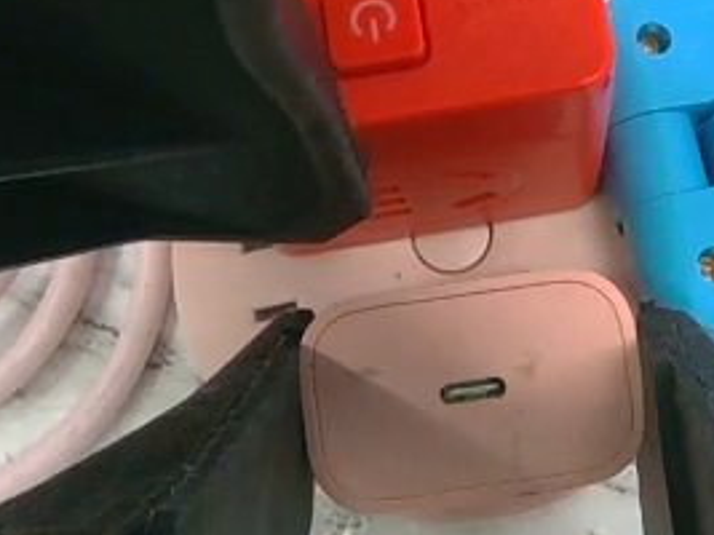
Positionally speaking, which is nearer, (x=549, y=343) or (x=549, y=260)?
(x=549, y=343)

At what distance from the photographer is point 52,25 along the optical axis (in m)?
0.083

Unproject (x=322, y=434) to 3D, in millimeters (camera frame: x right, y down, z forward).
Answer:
(-4, 20, 133)

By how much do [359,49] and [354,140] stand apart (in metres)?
0.013

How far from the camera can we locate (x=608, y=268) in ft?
0.572

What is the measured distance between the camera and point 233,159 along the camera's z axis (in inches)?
4.50

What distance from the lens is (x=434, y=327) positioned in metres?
0.132

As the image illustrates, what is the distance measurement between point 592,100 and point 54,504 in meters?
0.080

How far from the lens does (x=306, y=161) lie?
0.116m

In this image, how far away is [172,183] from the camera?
0.120 meters

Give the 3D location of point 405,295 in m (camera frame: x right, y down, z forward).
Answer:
(0.006, 0.003, 0.134)

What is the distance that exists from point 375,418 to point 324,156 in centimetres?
3.6

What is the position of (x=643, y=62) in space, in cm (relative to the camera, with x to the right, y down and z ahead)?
(4.8, -3.4, 16.9)

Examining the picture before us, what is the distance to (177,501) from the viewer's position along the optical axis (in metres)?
0.089

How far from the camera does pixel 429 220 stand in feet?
0.567

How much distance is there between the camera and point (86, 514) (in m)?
0.086

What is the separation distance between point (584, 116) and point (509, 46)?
0.050ft

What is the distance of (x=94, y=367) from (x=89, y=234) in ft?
0.351

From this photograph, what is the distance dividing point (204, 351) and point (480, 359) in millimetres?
84
